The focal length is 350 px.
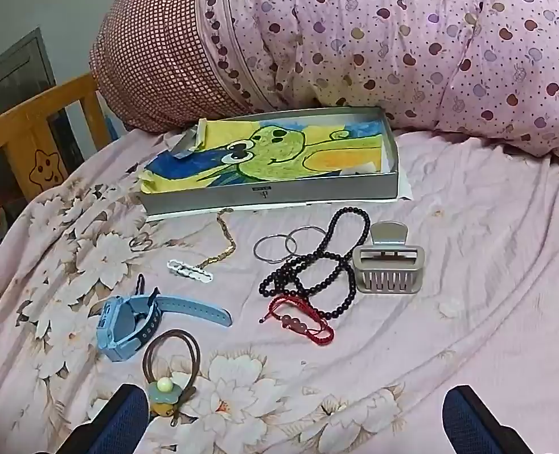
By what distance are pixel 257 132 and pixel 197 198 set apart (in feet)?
0.76

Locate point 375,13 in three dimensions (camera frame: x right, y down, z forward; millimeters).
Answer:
(139, -333, 448)

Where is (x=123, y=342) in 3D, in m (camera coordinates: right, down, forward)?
(-0.131, 0.091, 0.258)

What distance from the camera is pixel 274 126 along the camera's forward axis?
0.63 metres

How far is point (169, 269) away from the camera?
360 millimetres

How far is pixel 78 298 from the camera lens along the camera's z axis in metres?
0.35

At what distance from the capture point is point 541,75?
1.153 feet

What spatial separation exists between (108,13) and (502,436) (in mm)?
905

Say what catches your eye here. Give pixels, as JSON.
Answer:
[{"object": "hair tie", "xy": [171, 359]}]

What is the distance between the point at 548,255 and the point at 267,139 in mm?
475

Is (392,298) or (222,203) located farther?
(222,203)

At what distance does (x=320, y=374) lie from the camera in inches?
8.97

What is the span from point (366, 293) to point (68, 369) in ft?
0.92

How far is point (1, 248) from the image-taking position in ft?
1.36

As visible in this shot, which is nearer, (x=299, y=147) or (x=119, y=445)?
(x=119, y=445)

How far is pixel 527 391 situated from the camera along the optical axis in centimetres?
17.3

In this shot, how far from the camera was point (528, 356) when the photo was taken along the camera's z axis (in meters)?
0.19
